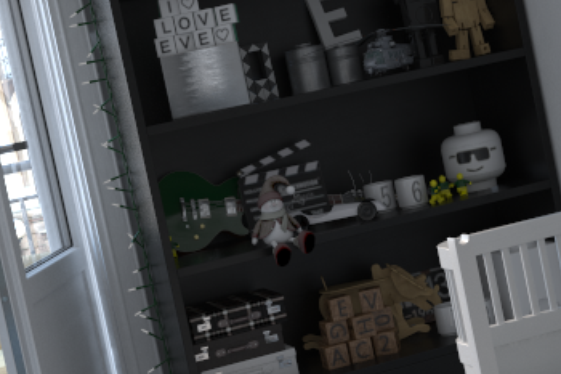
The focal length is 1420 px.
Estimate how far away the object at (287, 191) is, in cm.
328.6
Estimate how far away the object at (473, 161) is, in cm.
330.6
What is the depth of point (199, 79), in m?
3.014
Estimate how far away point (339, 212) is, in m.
3.142
